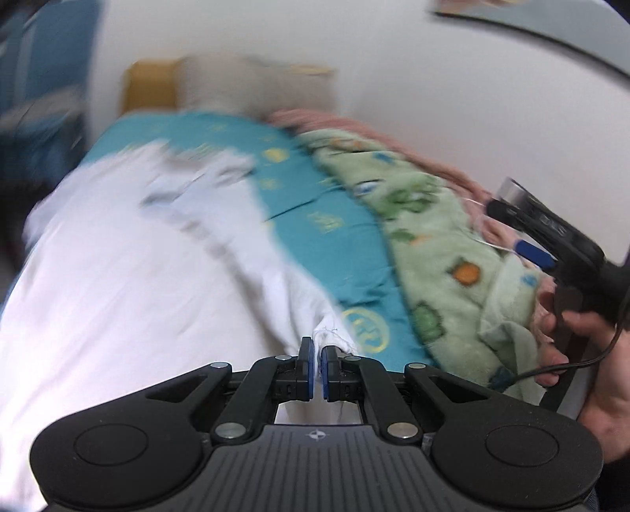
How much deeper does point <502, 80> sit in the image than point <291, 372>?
The extra depth of point <502, 80> over point <291, 372> is 54.9cm.

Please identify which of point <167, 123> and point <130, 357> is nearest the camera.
Between point <167, 123> and point <130, 357>, the lens is nearest to point <130, 357>.

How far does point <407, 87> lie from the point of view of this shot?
Point <407, 87> is at a depth of 102.2cm.

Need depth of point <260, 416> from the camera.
From the look of it, point <260, 416> is 6.8cm from the camera.

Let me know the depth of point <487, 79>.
From the viewpoint of this photo, point <487, 79> is 69.8cm away.

